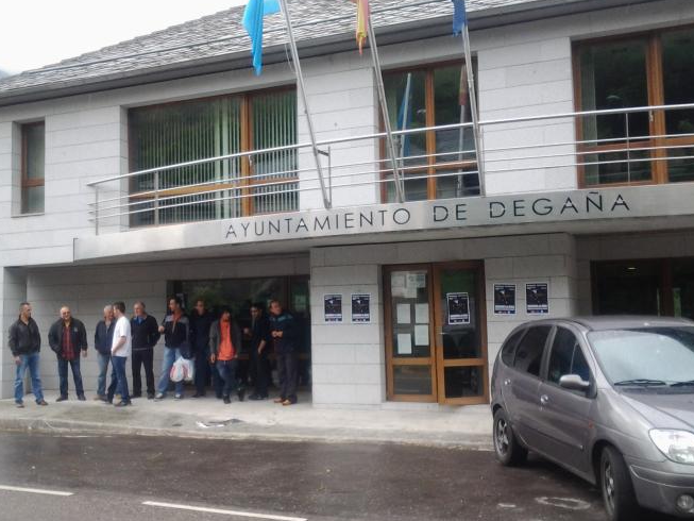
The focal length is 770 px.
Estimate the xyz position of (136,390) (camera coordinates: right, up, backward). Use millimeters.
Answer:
(-3952, -2445, -14564)

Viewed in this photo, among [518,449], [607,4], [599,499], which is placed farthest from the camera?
[607,4]

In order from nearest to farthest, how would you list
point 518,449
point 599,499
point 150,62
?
point 599,499
point 518,449
point 150,62

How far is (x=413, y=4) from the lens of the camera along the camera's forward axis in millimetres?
13660

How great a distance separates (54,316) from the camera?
16416 mm

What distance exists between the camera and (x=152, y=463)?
9.37 metres

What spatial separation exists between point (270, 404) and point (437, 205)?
4.84 meters

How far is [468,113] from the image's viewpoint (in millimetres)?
12549

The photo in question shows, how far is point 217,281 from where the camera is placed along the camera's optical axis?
51.3ft

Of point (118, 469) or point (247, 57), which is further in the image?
point (247, 57)

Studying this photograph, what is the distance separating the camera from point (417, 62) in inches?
510

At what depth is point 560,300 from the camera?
11779mm

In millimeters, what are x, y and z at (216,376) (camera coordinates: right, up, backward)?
(-2423, -2157, -14366)

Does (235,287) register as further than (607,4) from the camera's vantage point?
Yes

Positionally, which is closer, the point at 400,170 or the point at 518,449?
the point at 518,449

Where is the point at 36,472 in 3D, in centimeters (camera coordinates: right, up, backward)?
(-356, -243, -891)

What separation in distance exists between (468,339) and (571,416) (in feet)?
19.5

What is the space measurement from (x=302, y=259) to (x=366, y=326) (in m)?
2.58

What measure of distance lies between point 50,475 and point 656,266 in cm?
984

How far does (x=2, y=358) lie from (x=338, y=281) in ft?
24.7

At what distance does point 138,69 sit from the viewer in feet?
47.4

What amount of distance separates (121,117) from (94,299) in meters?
3.80

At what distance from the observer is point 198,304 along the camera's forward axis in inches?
565
